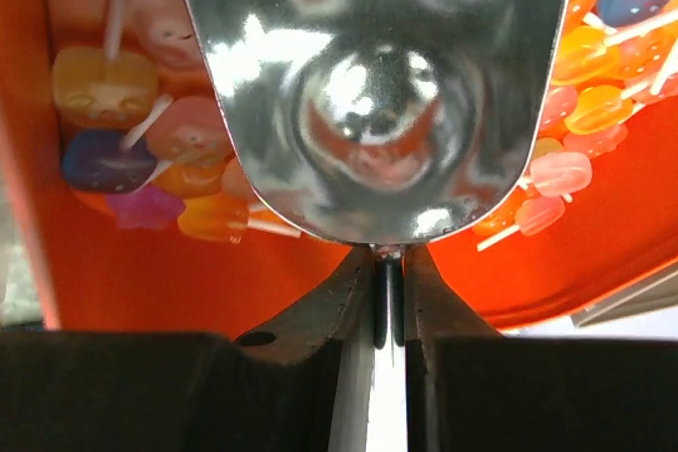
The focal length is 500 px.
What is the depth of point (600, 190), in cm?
20.7
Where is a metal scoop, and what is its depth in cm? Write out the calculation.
Position in the image: (375, 77)
Opposite edges: (208, 67), (551, 67)
Apparent size = 551 − 208 = 343 px
Actual size ≈ 5.8 cm
Distance = focal length × actual size / apparent size = 500 × 5.8 / 343 = 8.5 cm
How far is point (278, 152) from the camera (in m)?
0.096
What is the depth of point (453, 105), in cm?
9.1
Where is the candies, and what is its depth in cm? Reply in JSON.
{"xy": [589, 103], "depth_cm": 16.5}
